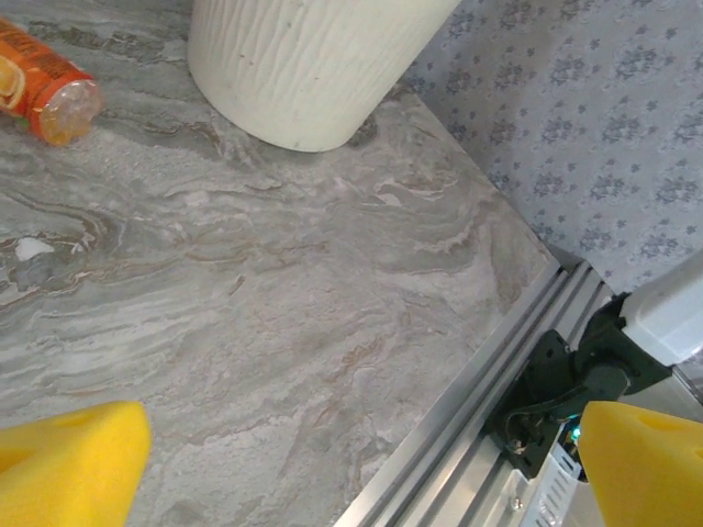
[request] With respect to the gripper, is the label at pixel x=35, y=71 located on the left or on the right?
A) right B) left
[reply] B)
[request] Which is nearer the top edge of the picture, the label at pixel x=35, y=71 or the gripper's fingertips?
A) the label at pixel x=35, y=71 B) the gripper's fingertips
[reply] A)
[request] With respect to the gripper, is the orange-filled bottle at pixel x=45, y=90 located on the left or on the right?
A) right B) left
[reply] B)
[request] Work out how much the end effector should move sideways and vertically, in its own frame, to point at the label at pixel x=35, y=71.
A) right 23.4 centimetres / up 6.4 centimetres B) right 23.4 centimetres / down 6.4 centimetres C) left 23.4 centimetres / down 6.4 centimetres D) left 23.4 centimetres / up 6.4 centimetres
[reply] D)
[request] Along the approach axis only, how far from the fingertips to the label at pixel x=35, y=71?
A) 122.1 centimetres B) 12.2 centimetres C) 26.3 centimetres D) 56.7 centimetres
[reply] C)
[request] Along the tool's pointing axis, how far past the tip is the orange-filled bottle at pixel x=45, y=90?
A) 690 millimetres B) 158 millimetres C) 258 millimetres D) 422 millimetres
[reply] C)
